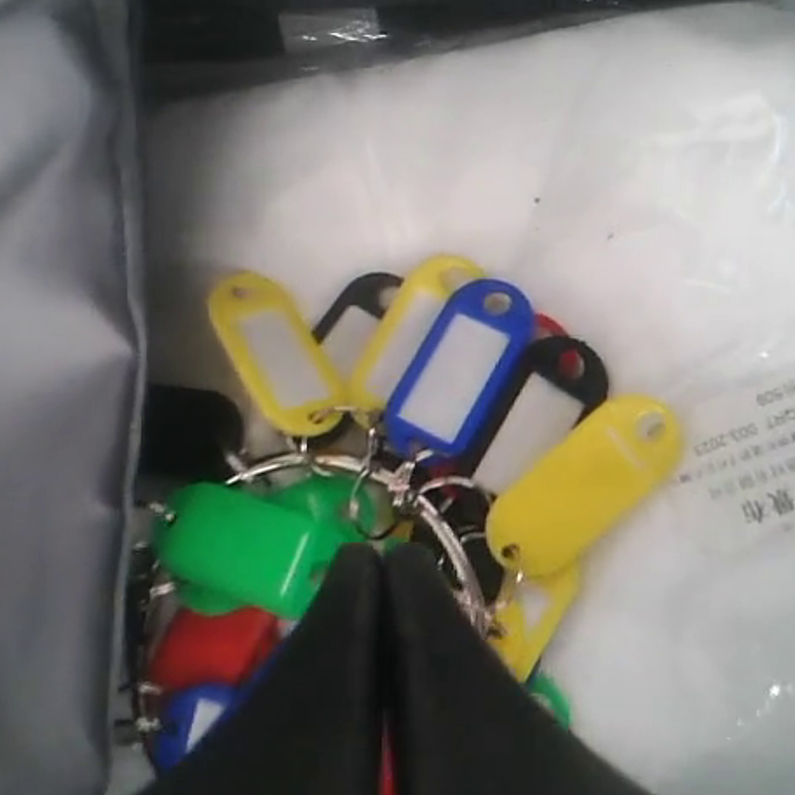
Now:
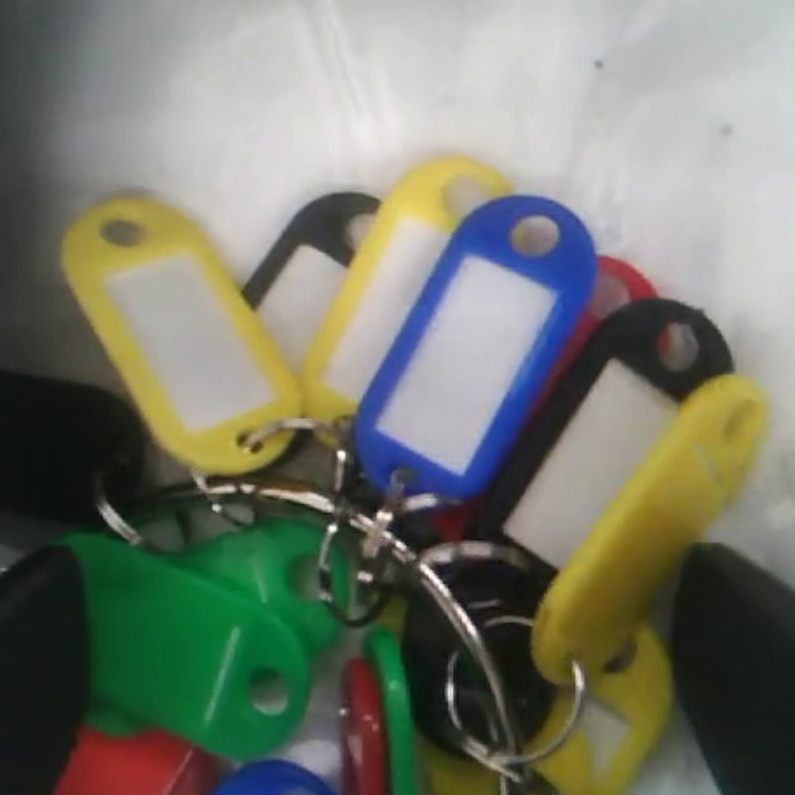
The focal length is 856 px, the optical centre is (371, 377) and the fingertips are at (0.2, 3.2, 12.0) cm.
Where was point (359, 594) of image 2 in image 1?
[380, 519]
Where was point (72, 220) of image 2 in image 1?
[205, 287]
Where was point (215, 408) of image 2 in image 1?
[296, 397]
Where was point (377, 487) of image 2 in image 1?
[398, 451]
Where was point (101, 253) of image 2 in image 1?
[233, 303]
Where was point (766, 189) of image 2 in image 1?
[632, 270]
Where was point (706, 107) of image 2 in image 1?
[599, 223]
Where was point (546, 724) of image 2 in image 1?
[499, 593]
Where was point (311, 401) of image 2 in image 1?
[351, 397]
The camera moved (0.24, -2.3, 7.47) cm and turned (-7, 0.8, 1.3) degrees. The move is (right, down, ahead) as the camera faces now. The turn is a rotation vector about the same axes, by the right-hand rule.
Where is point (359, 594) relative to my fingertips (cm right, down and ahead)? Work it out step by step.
Same point in image 1: (380, 519)
Lens distortion: small
Corrected for the turn = (380, 519) rotated by (7, -0.8, -1.3) degrees = (370, 413)
Disparity in y = 413 - 594 = -181 px
Pixels from centre = 413 - 377 = 36 px
Depth = (focal length * move down - pixels from centre * move ahead) / disparity = (856 * (-2.3) - 36 * 7.47) / (-181) = (-1968.8 - 268.92) / (-181) = -2237.72 / (-181) = 12.4 cm
Right of the camera = (x - centre x) * depth / focal length = (359 - 371) * 12.4 / 856 = -0.2 cm
Down from the camera = (y - centre y) * depth / focal length = (594 - 377) * 12.4 / 856 = 3.1 cm
From the fingertips = (right, down, depth) - fingertips = (-0.2, 3.1, 12.4) - (0.2, 3.2, 12.0) = (-0.4, -0.1, 0.4) cm
Between the fingers? yes
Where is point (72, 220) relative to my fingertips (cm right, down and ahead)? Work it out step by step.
Same point in image 1: (205, 287)
Lens distortion: small
Corrected for the turn = (205, 287) rotated by (7, -0.8, -1.3) degrees = (186, 183)
Disparity in x = 186 - 72 = 114 px
Pixels from centre = 186 - 371 = -185 px
Depth = (focal length * move right - pixels from centre * move ahead) / disparity = (856 * 0.24 - (-185) * 7.47) / 114 = (205.44 - (-1381.95)) / 114 = 1587.39 / 114 = 13.9 cm
Right of the camera = (x - centre x) * depth / focal length = (72 - 371) * 13.9 / 856 = -4.9 cm
Down from the camera = (y - centre y) * depth / focal length = (220 - 377) * 13.9 / 856 = -2.5 cm
From the fingertips = (right, down, depth) - fingertips = (-4.9, -2.5, 13.9) - (0.2, 3.2, 12.0) = (-5.1, -5.7, 1.9) cm
Between the fingers? no
